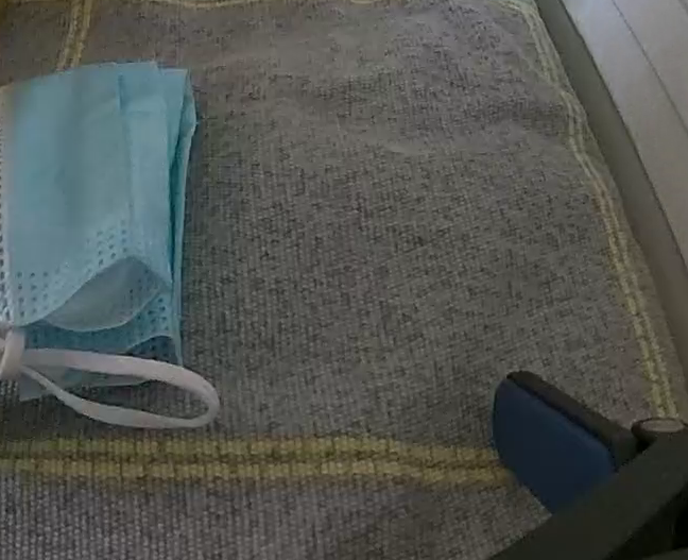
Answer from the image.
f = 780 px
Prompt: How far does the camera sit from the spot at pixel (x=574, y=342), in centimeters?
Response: 17.3 centimeters.

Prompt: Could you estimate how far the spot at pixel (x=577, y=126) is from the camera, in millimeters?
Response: Close to 218 millimeters.

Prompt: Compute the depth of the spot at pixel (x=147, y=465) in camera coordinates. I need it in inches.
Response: Close to 5.6 inches.

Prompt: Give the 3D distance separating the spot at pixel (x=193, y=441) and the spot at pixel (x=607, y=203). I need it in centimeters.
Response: Best guess: 12.4 centimeters.

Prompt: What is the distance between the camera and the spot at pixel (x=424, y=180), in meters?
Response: Approximately 0.191 meters.

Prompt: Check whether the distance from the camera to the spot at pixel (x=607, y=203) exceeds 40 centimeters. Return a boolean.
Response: false

